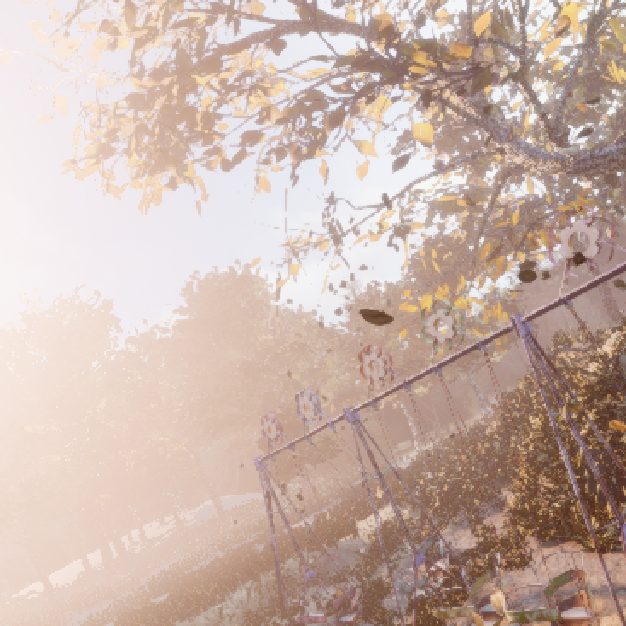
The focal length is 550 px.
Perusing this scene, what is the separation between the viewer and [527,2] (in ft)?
55.8

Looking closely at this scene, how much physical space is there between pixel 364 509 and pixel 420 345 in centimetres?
3085

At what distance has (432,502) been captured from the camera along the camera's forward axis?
24.5 meters

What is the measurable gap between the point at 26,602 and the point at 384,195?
82935 millimetres

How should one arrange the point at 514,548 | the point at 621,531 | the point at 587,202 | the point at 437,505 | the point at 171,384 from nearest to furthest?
the point at 621,531, the point at 514,548, the point at 437,505, the point at 587,202, the point at 171,384

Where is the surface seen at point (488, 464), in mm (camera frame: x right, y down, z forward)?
(8840, 7698, 26128)

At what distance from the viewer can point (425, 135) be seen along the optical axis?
2032 cm

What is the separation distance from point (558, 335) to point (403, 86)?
16.2m

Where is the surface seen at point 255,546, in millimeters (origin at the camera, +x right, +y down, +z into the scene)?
(-4272, 17544, 38988)

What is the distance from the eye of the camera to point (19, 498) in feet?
205

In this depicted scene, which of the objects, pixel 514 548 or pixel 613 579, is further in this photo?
pixel 514 548

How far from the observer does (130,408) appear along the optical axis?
230ft

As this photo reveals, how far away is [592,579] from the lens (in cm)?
1199

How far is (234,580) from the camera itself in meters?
27.6

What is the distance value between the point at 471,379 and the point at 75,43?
4450 cm

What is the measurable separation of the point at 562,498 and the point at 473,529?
18.7 ft

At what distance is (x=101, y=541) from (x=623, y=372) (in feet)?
223

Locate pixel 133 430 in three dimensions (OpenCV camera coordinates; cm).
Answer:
(-2250, 1531, 6903)

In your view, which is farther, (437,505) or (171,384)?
(171,384)

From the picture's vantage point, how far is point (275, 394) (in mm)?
57749

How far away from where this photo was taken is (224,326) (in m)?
58.1

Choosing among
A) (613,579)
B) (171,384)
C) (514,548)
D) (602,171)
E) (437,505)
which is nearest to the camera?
(613,579)

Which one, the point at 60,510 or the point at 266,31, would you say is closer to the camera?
the point at 266,31
